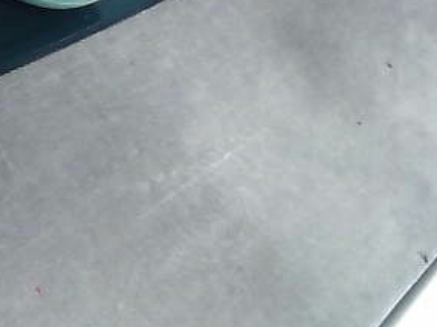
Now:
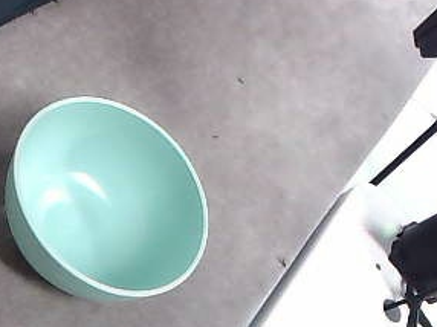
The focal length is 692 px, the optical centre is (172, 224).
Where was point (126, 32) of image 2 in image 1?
[273, 13]
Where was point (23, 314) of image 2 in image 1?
[161, 289]
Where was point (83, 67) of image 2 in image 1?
[229, 48]
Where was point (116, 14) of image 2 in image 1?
out of view
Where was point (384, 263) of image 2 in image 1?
out of view
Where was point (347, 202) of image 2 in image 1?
out of view
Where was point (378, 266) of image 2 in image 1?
out of view
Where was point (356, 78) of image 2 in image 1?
out of view
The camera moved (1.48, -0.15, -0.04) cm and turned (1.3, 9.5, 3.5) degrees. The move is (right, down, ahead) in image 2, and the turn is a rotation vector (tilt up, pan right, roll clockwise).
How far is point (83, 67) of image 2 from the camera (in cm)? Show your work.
Match in image 1: (229, 48)
Lens distortion: small
With the camera's turn undone = (229, 48) rotated by (-1.3, -9.5, -3.5) degrees = (104, 65)
Disparity in x = 104 − 83 = 21 px
Pixels from centre = 104 − 172 = -68 px
Depth = (focal length × move right − pixels from centre × move ahead) ÷ disparity = (692 × 1.48 − (-68) × (-0.04)) ÷ 21 = (1024.16 − 2.72) ÷ 21 = 1021.44 ÷ 21 = 48.6 cm
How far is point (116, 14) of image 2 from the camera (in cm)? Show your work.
Match in image 1: out of view, so can't triangulate
Depth by eye ≈ 52.3 cm
